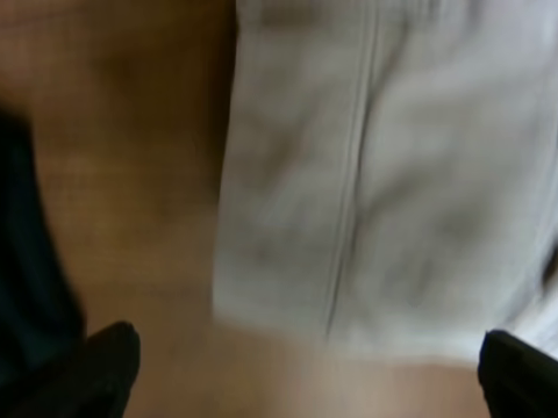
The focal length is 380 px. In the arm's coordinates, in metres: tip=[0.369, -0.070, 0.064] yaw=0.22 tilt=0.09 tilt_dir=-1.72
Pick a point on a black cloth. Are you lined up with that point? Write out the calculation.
Black cloth: at (9, 312)
Going straight down, the gripper lands at: (312, 275)
Offset right in the image ≈ -0.147 m
Offset up in the image ≈ -0.059 m
Image right, in the arm's axes = (cos(yaw), sin(yaw)) = (cos(0.22), sin(0.22)) = (0.976, 0.218)
Image up, in the arm's axes = (-sin(yaw), cos(yaw)) = (-0.218, 0.976)
Move = offset right × image right + offset up × image up = -0.147 × (0.976, 0.218) + (-0.059) × (-0.218, 0.976) = (-0.131, -0.090) m
Target = tip + move = (0.369, -0.070) + (-0.131, -0.090) = (0.238, -0.160) m
Length of the move = √((-0.131)² + (-0.090)²) = 0.159 m
Lined up (within 0.02 m)? 0.159 ≥ 0.02, so no
